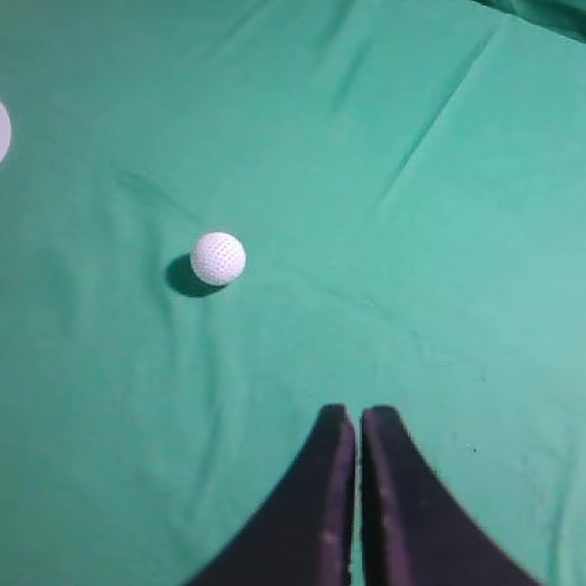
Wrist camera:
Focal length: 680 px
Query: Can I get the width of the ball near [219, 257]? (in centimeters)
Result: That'd be about 4.0 cm.
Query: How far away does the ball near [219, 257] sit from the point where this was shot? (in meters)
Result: Looks like 0.504 m.
